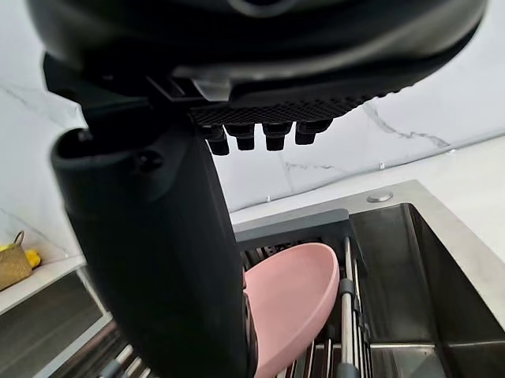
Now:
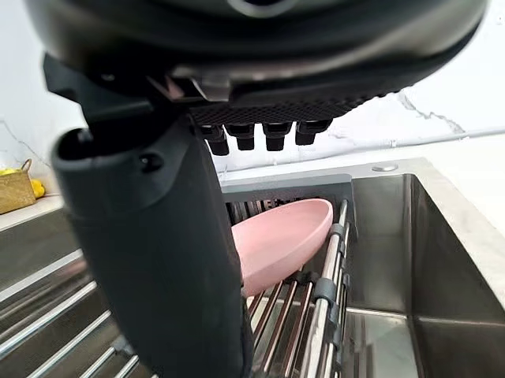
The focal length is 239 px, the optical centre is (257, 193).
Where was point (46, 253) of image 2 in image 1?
[47, 332]
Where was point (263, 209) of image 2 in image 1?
[265, 255]
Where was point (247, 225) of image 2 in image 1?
[252, 275]
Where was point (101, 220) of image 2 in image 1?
on the gripper
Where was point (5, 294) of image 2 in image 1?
out of view
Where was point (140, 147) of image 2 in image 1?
on the gripper
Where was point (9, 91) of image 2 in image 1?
out of view
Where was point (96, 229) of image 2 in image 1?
on the gripper
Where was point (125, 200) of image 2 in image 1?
on the gripper
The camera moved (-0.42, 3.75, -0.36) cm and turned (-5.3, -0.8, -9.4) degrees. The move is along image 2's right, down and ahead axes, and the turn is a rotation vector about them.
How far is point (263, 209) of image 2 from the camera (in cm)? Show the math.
In image 1: (265, 255)
Lens distortion: small
With the camera's turn undone = (265, 255) rotated by (5.3, 0.8, 9.4) degrees = (260, 233)
Shift in y = 233 - 209 = 24 px
Pixels from centre = 233 - 193 = 40 px
Depth = (focal length * move down - pixels from centre * move ahead) / shift = (239 * 3.75 - 40 * (-0.36)) / 24 = (896.25 - (-14.4)) / 24 = 910.65 / 24 = 37.9 cm
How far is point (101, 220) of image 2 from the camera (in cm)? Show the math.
In image 1: it moves with the camera, so can't triangulate
Depth: about 5.0 cm
